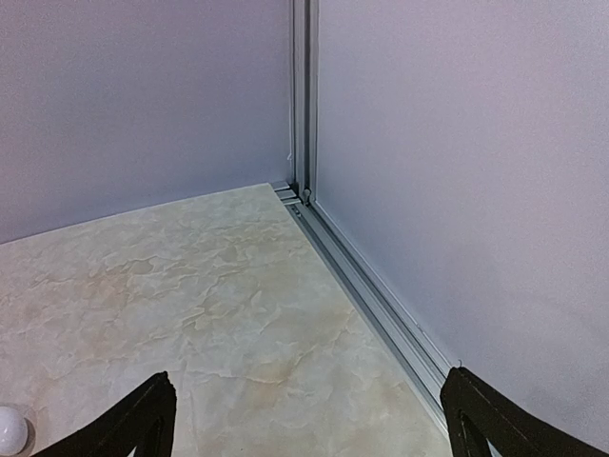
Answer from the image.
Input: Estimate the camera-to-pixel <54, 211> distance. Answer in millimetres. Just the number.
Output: 376
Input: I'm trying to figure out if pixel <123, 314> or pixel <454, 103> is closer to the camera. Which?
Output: pixel <454, 103>
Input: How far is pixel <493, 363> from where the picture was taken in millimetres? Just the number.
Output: 194
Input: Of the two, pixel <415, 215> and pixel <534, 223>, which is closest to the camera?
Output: pixel <534, 223>
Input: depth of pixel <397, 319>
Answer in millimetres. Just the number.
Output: 275
